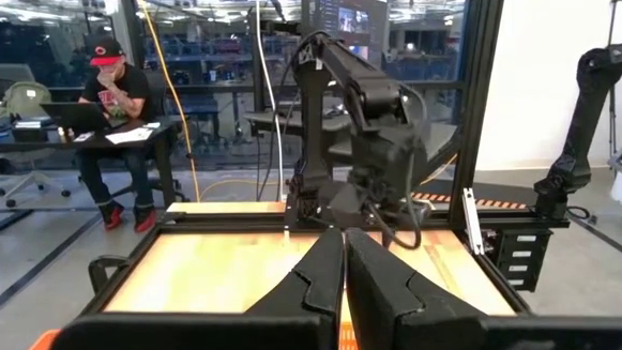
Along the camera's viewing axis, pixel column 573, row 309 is 1.714 meters out.
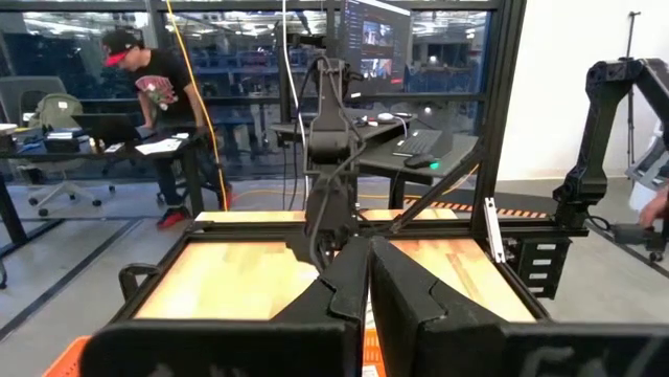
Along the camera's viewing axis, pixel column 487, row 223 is 0.744 meters out.
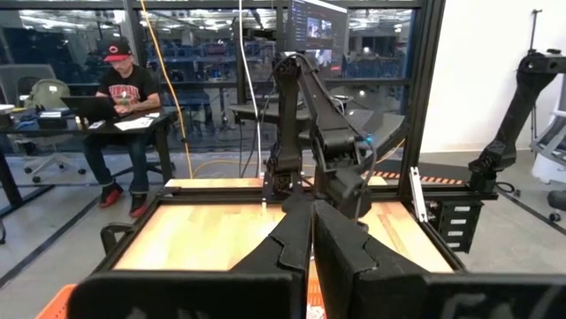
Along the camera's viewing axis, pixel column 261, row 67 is 3.015 meters out.
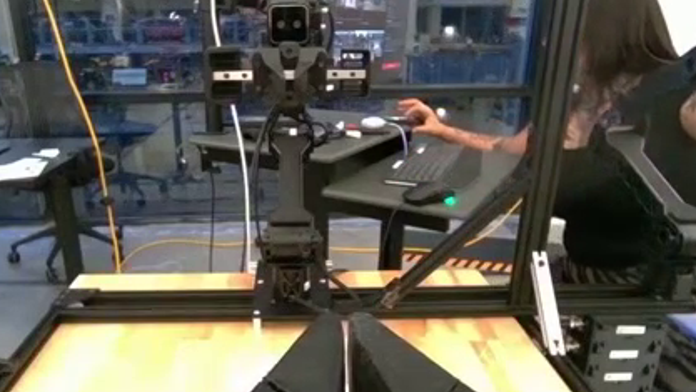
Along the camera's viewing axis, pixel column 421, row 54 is 3.780 meters out.
